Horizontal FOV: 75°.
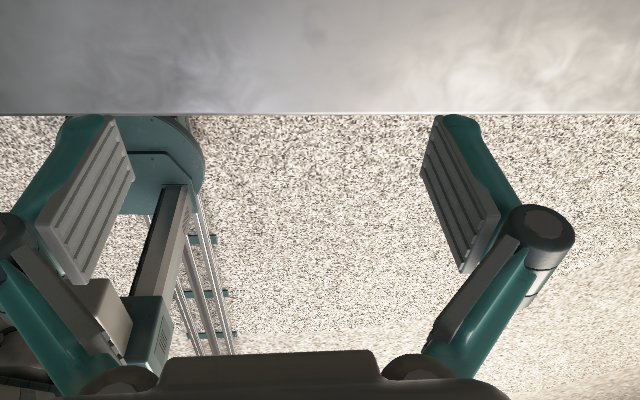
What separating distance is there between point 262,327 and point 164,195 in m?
1.448

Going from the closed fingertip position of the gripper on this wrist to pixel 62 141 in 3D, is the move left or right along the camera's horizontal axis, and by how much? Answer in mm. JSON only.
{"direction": "left", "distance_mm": 57}

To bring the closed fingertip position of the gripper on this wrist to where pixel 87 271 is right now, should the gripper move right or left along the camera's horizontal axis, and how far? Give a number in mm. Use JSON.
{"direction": "left", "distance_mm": 47}

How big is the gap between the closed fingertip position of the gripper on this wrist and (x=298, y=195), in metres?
1.620

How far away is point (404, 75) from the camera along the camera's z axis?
45.9cm

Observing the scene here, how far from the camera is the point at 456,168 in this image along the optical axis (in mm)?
114

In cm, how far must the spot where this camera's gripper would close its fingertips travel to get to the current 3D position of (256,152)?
147.3

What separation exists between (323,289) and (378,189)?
2.515 feet

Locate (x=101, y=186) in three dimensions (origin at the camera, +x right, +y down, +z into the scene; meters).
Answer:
(-0.060, -0.004, 0.114)

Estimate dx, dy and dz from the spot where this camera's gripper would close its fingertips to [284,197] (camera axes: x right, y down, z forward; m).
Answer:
(-0.137, 0.007, 1.621)

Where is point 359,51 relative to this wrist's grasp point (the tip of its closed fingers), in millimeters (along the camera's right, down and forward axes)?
(55, -139, 302)

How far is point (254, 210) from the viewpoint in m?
1.800

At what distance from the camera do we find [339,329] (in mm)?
2579

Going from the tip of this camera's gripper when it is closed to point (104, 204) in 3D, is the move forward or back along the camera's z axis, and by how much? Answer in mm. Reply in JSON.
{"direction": "back", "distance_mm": 19}

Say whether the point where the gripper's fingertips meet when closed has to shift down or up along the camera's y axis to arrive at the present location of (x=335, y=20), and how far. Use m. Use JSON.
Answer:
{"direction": "up", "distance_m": 0.161}

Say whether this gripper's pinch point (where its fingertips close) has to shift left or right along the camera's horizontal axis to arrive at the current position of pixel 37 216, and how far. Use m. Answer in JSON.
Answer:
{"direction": "left", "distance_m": 0.053}

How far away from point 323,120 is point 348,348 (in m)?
1.809

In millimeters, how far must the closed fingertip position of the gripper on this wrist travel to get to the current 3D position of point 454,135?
54

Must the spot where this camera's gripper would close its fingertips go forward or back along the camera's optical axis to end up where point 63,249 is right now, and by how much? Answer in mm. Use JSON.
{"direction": "back", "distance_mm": 37}

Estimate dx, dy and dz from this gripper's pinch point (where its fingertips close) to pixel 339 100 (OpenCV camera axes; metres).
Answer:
(0.035, -0.096, 0.342)
